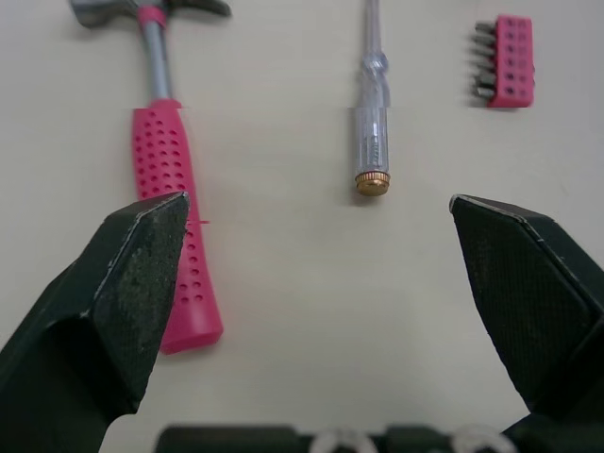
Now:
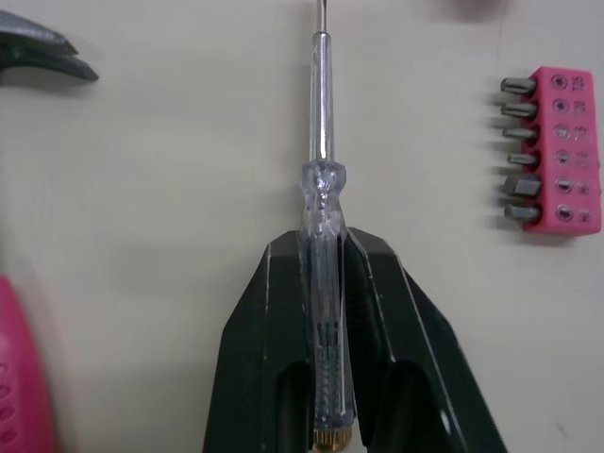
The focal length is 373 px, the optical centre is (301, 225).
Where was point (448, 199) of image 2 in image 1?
[438, 88]
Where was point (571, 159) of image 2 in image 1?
[515, 63]
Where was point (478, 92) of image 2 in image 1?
[460, 32]
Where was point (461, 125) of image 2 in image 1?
[447, 50]
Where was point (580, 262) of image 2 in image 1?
[524, 126]
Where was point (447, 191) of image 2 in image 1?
[437, 83]
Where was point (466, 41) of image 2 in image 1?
[453, 6]
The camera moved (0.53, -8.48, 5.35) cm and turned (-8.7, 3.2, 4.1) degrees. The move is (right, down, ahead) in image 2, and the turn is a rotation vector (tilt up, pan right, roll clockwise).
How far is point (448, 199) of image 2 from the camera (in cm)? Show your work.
In image 1: (438, 88)
Lens distortion: small
With the camera's turn undone = (438, 88) rotated by (8.7, -3.2, -4.1) degrees = (411, 13)
Disparity in y = 13 − 199 = -186 px
Pixels from centre = 13 − 225 = -212 px
Depth = (focal length × move down − pixels from centre × move ahead) ÷ disparity = (373 × (-8.48) − (-212) × 5.35) ÷ (-186) = (-3163.04 − (-1134.2)) ÷ (-186) = -2028.84 ÷ (-186) = 10.9 cm
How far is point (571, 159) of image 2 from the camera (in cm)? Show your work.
In image 1: (515, 63)
Lens distortion: small
With the camera's turn undone = (515, 63) rotated by (8.7, -3.2, -4.1) degrees = (490, -19)
Disparity in y = -19 − 159 = -178 px
Pixels from centre = -19 − 225 = -244 px
Depth = (focal length × move down − pixels from centre × move ahead) ÷ disparity = (373 × (-8.48) − (-244) × 5.35) ÷ (-178) = (-3163.04 − (-1305.4)) ÷ (-178) = -1857.64 ÷ (-178) = 10.4 cm
